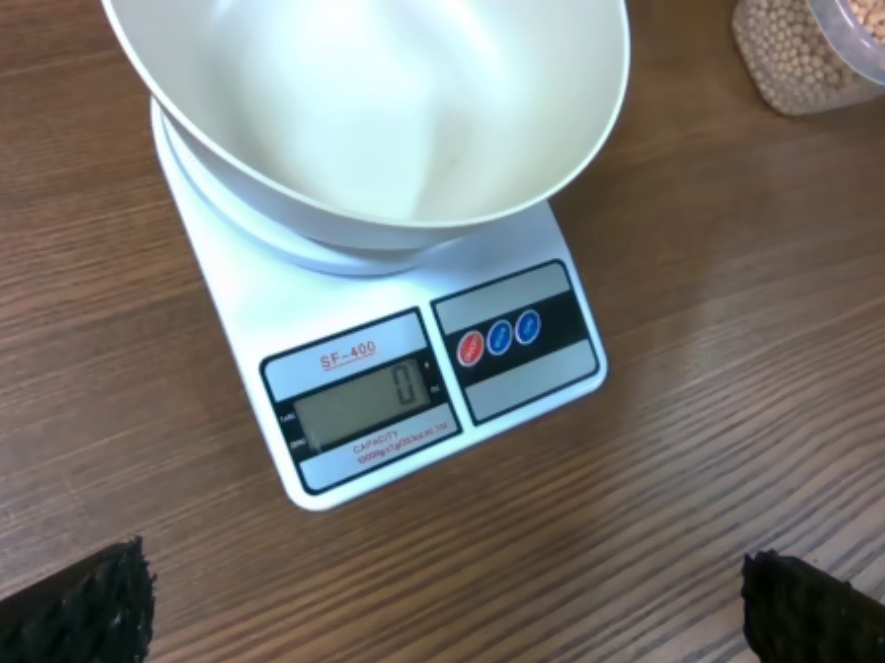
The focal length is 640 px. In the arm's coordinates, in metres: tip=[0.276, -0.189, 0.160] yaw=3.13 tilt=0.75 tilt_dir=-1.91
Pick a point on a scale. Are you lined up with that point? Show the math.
Scale: pixel (407, 348)
Going straight down, the gripper lands at: (333, 538)
Error right in the picture ≈ 0.023 m
Error up in the picture ≈ 0.075 m
Picture right, in the arm's axes = (cos(yaw), sin(yaw)) = (cos(3.13), sin(3.13)) = (-1.000, 0.012)
Picture up, in the arm's axes = (-sin(yaw), cos(yaw)) = (-0.012, -1.000)
Move = error right × picture right + error up × picture up = 0.023 × (-1.000, 0.012) + 0.075 × (-0.012, -1.000) = (-0.024, -0.075) m
New position = tip + move = (0.276, -0.189) + (-0.024, -0.075) = (0.252, -0.264) m
Distance to move = √((-0.024)² + (-0.075)²) = 0.079 m
Lined up (within 0.02 m)? 0.079 ≥ 0.02, so no
